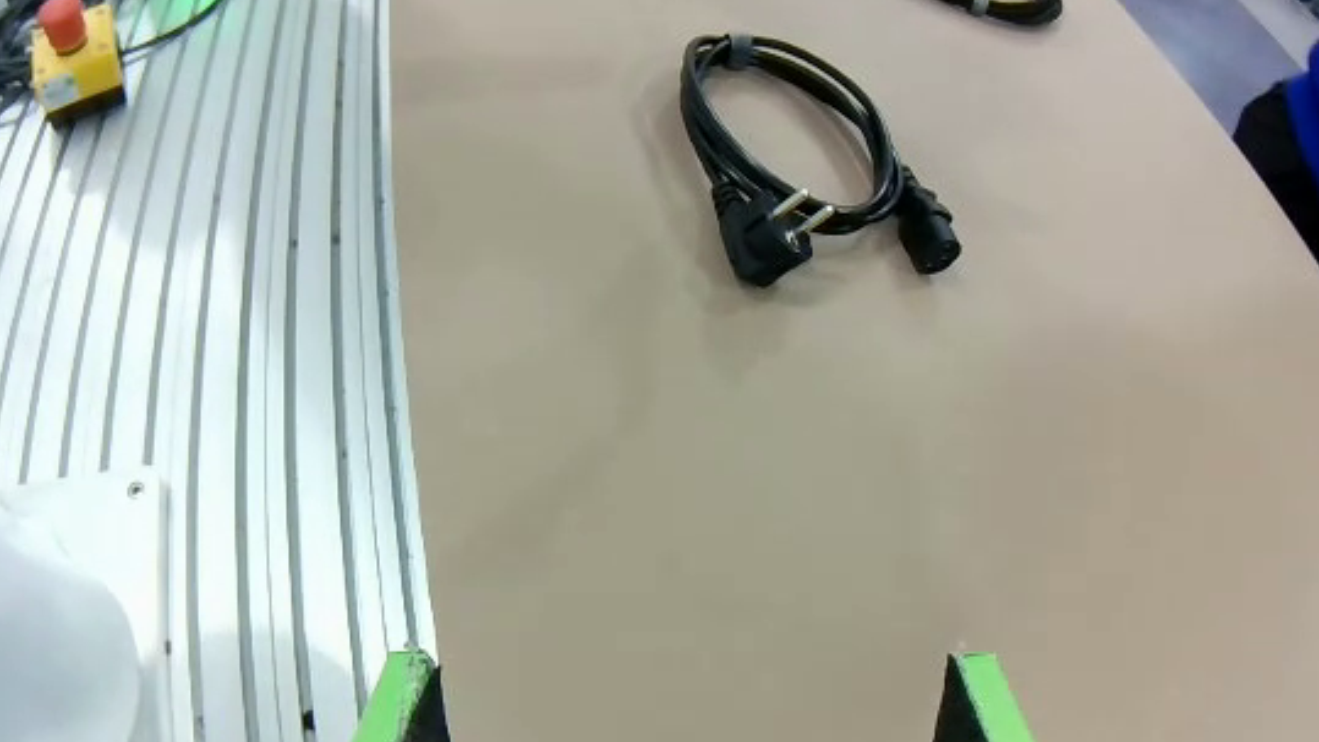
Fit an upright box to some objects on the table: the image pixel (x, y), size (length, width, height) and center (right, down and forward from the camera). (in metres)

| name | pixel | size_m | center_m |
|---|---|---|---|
| black power cord | [767, 226] | [0.175, 0.114, 0.035] | [0.070, -0.119, 0.436] |

